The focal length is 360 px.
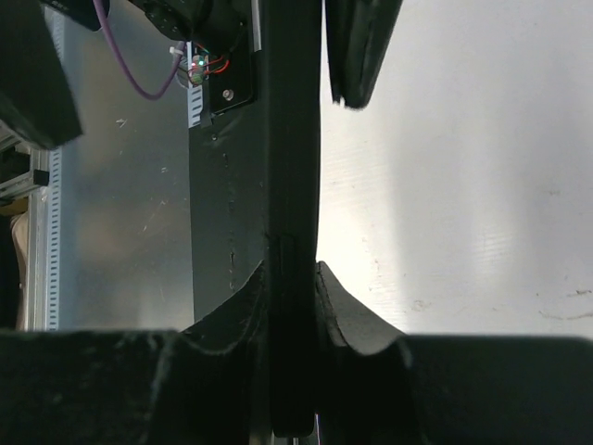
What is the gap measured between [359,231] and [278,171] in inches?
10.91

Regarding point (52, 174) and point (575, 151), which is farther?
point (52, 174)

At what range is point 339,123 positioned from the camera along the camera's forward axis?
0.376 meters

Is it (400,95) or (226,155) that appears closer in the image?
(400,95)

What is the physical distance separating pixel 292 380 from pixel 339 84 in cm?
7.5

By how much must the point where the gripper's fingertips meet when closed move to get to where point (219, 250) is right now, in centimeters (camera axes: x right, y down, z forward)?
(-9.5, 1.4, 29.4)

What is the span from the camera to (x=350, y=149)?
36.6cm

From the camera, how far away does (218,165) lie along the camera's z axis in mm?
457

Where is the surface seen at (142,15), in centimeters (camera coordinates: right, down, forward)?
(-24.8, -33.4, 56.8)

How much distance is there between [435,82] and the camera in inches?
12.96

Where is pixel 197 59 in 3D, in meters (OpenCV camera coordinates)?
(-0.134, -0.222, 0.481)

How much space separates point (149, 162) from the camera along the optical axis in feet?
1.729

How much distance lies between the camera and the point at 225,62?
0.450 metres

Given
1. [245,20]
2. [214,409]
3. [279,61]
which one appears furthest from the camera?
[245,20]

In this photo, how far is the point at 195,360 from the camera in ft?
0.121

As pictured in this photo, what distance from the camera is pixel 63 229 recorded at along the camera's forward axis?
634 millimetres

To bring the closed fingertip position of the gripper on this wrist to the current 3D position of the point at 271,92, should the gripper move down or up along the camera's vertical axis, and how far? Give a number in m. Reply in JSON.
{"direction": "up", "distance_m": 0.048}

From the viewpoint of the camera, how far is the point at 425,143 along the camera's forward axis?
0.329 m

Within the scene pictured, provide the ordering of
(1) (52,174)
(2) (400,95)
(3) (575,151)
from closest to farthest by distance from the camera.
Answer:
(3) (575,151) → (2) (400,95) → (1) (52,174)

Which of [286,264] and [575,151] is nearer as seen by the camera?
[286,264]

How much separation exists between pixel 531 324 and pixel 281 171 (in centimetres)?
28.0

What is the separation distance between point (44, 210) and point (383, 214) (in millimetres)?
647

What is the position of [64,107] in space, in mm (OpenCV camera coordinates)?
(-55, -28, 84)

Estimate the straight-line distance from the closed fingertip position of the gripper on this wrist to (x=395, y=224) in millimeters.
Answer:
209

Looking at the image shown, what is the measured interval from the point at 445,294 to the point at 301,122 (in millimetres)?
271

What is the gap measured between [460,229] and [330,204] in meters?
0.127

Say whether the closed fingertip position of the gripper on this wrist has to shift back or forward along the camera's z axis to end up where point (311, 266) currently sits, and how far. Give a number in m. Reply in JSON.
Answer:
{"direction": "back", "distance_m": 0.059}
